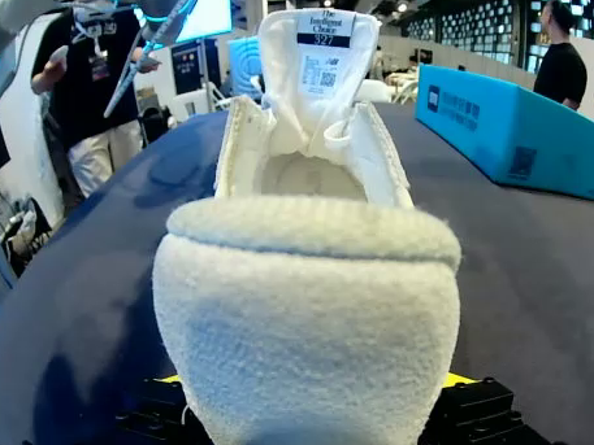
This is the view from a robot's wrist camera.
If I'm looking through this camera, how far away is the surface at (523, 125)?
24.3 cm
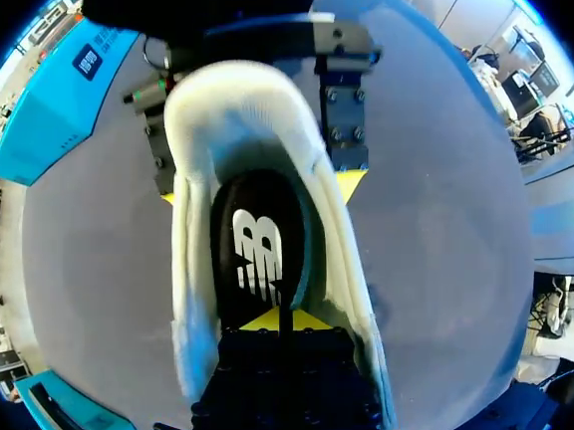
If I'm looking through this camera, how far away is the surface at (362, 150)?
9.8 cm
